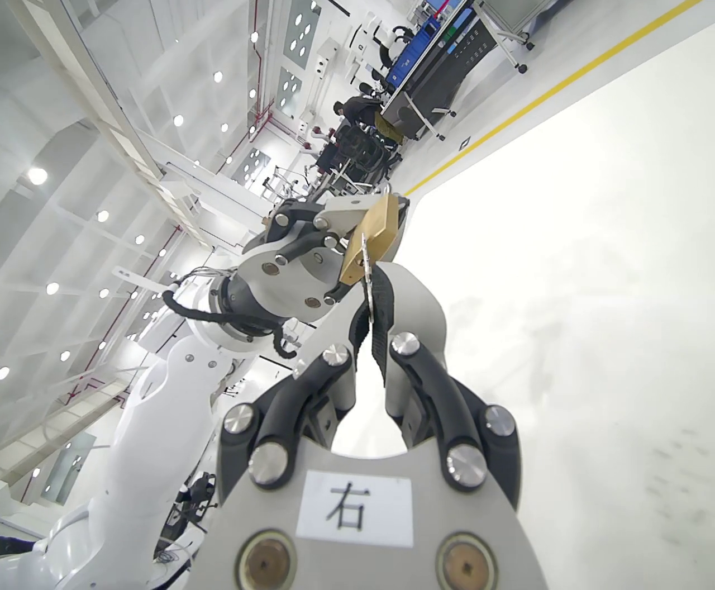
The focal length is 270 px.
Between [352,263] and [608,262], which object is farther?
[608,262]

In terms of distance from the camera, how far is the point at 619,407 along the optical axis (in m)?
0.161

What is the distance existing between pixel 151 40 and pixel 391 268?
4772 millimetres

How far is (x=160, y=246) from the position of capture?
5.419 meters

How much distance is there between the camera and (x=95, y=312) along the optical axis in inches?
172.80

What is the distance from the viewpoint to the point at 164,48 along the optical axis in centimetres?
308.1

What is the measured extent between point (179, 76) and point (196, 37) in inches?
23.01

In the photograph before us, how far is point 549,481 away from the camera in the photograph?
0.176 meters

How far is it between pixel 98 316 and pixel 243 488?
262.10 inches

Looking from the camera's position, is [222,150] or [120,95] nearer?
[120,95]

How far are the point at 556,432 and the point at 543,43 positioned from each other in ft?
9.503

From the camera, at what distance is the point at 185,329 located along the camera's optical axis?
0.235m

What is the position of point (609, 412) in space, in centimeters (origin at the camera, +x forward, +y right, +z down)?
(16.5, 15.9, 8.5)

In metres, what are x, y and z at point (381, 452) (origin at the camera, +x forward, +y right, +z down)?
(0.340, 0.022, 0.222)

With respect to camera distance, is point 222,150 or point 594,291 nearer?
point 594,291

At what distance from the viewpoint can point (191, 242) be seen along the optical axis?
578.5 centimetres

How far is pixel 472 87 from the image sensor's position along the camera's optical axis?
2838 mm
